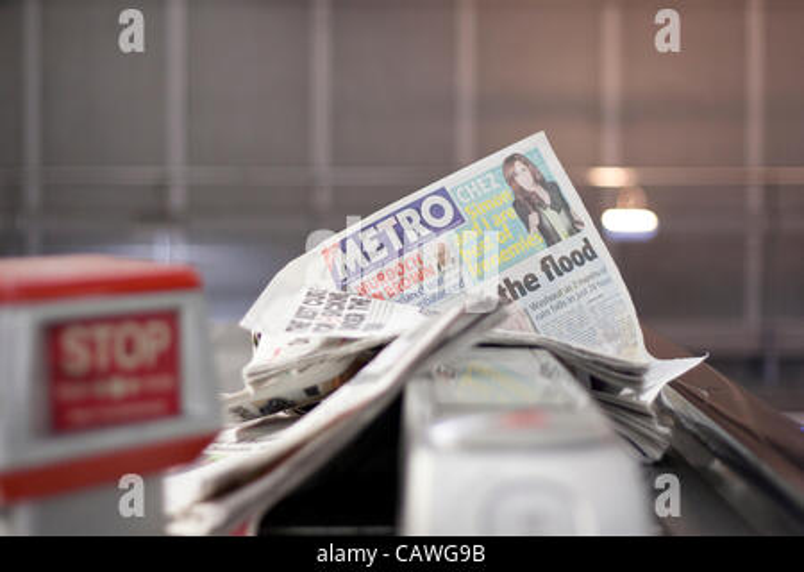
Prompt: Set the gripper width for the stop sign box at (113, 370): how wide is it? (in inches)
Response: 3.5 inches

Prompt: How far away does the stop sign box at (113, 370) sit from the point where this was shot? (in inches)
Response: 35.3 inches

